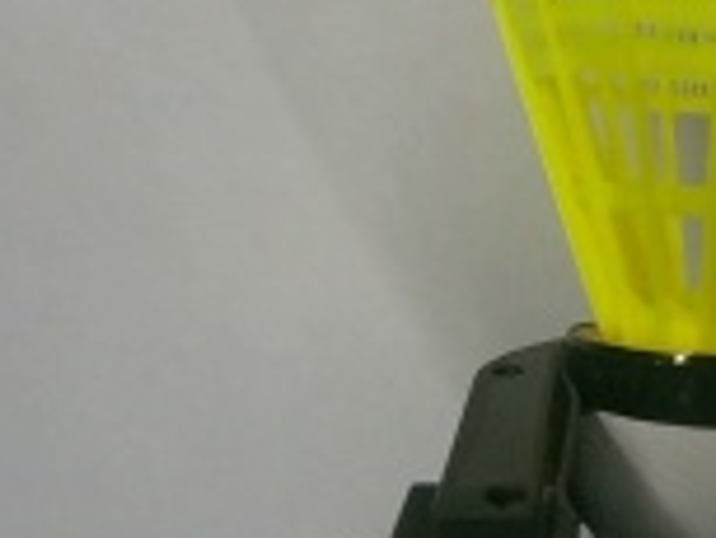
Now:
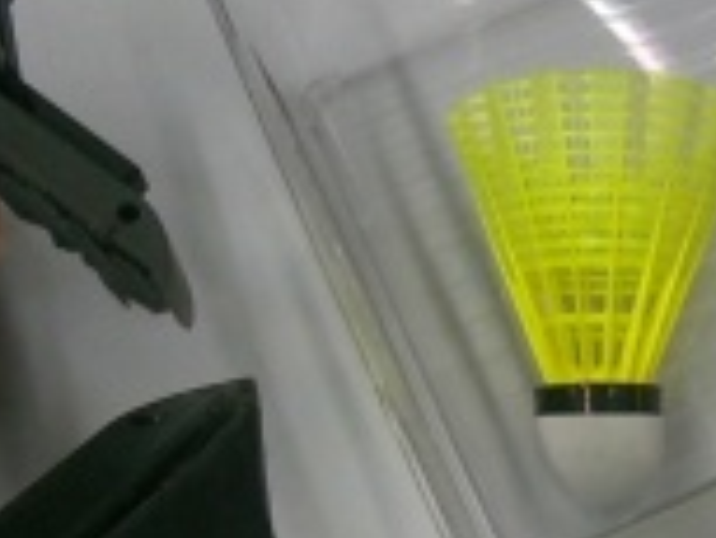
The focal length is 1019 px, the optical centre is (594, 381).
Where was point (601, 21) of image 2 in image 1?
out of view
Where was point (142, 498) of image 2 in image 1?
on the gripper
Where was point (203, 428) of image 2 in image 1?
on the gripper
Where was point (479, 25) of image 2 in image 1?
out of view
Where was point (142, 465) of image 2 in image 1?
on the gripper
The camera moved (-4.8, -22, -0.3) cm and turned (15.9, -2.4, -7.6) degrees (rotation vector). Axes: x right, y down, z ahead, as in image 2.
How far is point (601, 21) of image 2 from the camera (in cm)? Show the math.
In image 1: out of view, so can't triangulate
Depth by eye ≈ 26.6 cm
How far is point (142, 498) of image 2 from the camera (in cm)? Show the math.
In image 1: it moves with the camera, so can't triangulate
Depth by eye ≈ 7.1 cm
